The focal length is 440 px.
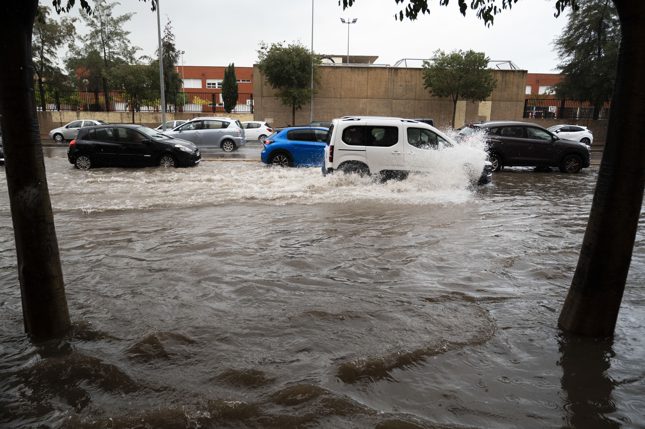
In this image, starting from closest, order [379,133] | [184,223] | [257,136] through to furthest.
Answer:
[184,223] < [379,133] < [257,136]

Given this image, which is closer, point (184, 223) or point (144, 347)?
point (144, 347)

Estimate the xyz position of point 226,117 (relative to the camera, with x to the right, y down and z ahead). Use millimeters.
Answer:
(-7012, -7091, 32219)

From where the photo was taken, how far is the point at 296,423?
2.73 meters

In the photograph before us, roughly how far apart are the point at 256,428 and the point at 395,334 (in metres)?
1.53

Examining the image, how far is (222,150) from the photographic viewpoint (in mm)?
21484

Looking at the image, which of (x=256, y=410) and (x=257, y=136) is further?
(x=257, y=136)

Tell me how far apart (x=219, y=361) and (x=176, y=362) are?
12.8 inches

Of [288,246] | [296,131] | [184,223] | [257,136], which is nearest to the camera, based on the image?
[288,246]

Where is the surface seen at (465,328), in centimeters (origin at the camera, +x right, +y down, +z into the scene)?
(125, 100, 388)

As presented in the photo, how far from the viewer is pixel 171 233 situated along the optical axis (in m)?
6.91

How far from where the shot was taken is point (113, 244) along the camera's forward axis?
634 cm

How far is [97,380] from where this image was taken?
3133mm

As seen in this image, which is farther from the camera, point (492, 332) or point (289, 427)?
point (492, 332)

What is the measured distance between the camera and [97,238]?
6621 millimetres

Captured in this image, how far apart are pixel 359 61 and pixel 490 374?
176 ft

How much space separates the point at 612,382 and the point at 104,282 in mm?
4822

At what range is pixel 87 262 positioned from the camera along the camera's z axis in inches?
218

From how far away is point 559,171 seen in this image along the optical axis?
15.4m

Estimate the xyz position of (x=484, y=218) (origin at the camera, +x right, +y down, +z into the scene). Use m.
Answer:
(2.94, 0.07, 8.03)

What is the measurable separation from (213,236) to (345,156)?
15.6 feet

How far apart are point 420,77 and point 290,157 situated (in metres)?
23.2

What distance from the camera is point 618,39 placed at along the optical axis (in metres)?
31.4
